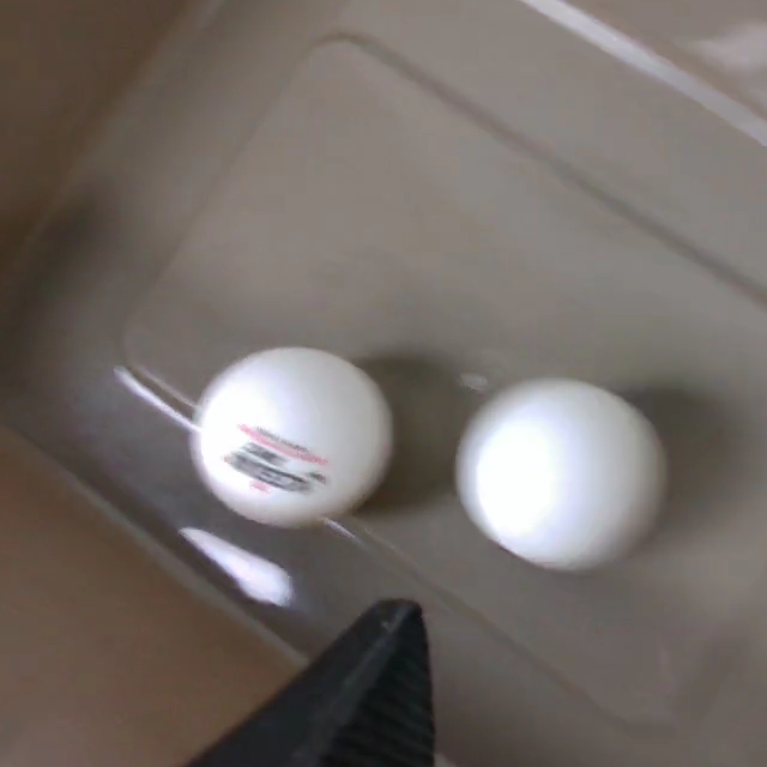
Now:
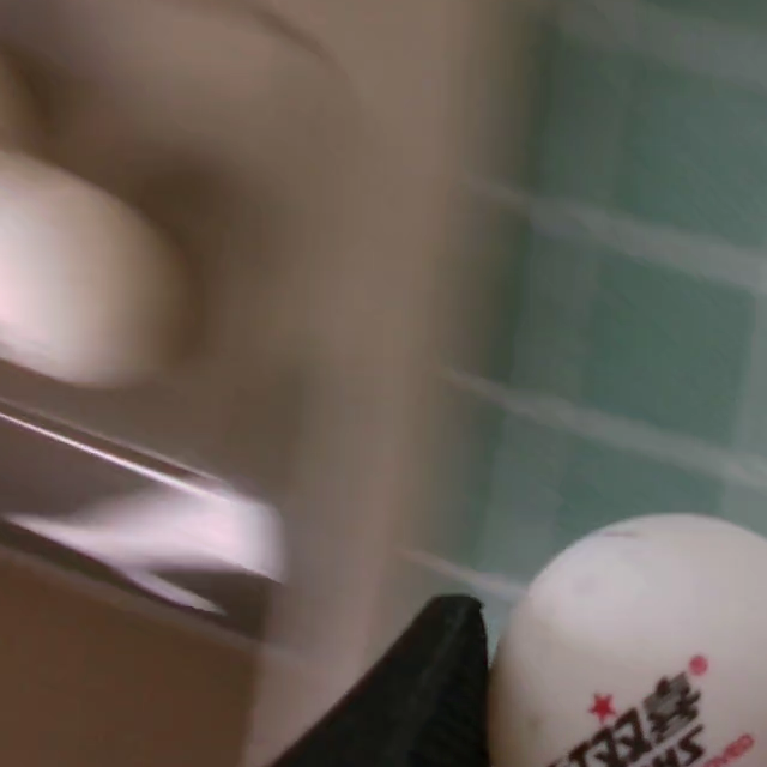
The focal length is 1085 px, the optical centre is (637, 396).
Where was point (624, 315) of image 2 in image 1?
out of view
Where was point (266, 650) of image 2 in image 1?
out of view
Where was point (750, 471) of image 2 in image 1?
out of view
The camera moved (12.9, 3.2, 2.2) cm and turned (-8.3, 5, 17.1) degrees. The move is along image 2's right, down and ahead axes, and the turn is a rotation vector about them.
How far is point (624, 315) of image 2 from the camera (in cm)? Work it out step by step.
Match in image 1: out of view, so can't triangulate
Estimated depth ≈ 20.4 cm
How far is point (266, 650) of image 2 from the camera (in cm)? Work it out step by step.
Match in image 1: out of view, so can't triangulate
Estimated depth ≈ 22.0 cm
